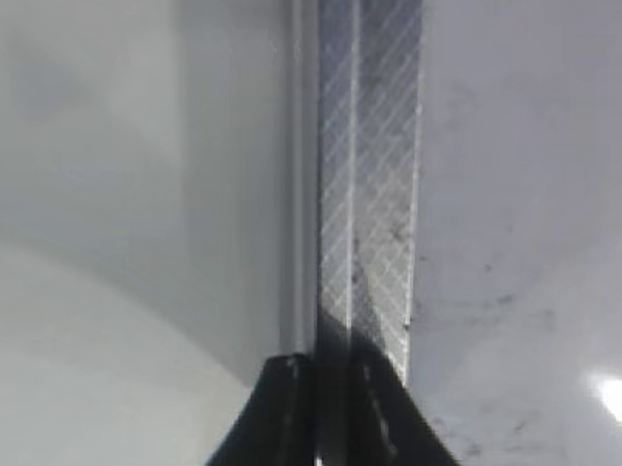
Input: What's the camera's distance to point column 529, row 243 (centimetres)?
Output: Approximately 12.0 cm.
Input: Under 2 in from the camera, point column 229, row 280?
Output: no
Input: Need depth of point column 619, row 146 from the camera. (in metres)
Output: Roughly 0.117 m from the viewpoint.
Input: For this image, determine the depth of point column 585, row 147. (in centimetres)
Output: Depth: 11.6 cm.
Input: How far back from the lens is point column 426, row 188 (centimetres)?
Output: It's 11.3 cm away.
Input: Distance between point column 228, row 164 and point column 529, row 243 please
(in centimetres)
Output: Approximately 4.9 cm.
